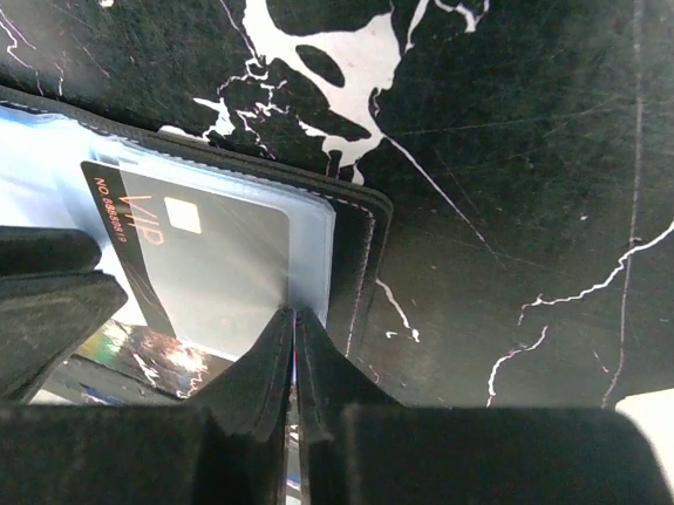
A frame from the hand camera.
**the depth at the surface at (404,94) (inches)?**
It's 3.4 in away.

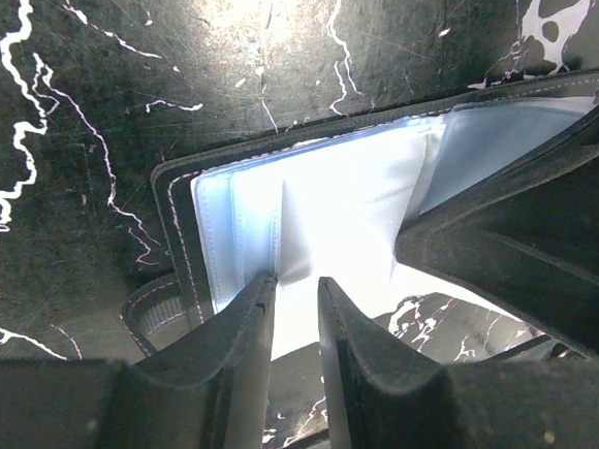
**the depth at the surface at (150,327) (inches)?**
It's 5.5 in away.

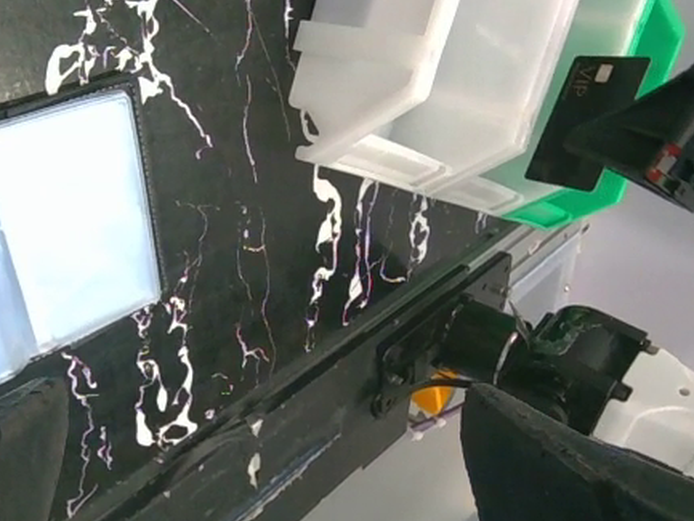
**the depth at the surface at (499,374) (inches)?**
It's 21.2 in away.

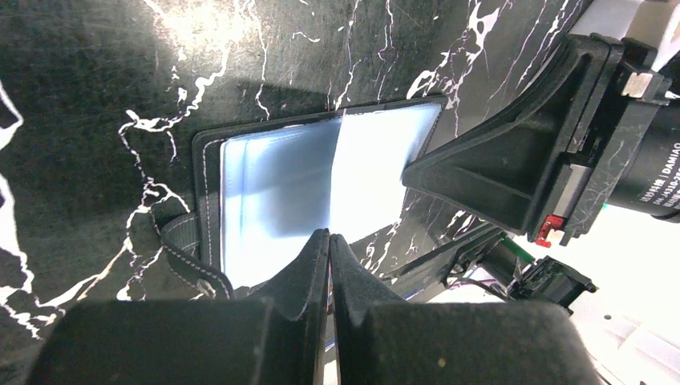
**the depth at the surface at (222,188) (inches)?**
It's 6.1 in away.

